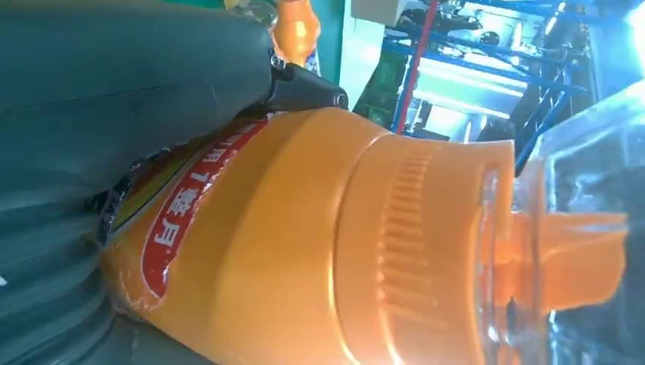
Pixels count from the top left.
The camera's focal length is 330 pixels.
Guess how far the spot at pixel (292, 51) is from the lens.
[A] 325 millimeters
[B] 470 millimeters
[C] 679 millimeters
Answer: B
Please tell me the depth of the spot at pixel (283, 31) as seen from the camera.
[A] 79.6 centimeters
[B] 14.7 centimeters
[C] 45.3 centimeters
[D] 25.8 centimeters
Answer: C
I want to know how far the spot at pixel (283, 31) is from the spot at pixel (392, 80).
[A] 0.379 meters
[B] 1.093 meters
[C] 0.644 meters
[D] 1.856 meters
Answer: D
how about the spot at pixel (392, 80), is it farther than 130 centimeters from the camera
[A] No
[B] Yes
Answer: B
